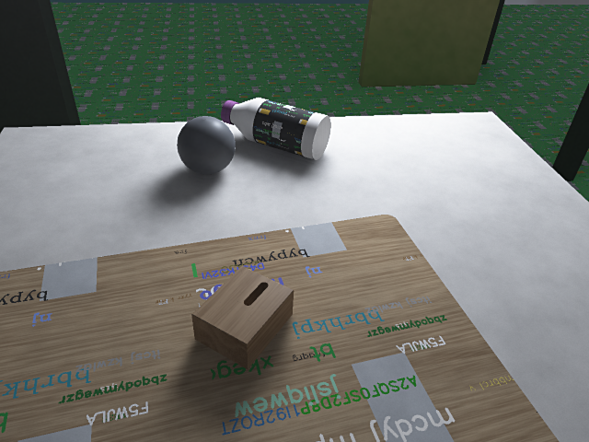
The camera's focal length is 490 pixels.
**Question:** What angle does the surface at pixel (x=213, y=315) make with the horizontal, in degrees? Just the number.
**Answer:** 0

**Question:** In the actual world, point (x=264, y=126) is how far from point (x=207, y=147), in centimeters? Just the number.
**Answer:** 9.6

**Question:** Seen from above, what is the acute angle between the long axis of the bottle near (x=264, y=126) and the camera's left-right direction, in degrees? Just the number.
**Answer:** 27

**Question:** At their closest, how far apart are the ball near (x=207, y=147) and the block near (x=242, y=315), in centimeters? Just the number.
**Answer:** 17.2

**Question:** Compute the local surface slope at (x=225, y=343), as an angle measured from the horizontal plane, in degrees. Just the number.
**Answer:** 90

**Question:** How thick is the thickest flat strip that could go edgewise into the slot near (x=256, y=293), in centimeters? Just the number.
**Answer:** 0.7

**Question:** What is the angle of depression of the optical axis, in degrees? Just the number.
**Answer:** 38

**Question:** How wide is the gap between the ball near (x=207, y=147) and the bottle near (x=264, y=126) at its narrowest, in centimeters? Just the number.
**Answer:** 3.6

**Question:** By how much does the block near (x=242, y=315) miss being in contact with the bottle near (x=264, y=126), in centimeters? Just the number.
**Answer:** 22.1

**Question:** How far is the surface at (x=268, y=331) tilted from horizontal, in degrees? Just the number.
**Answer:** 90

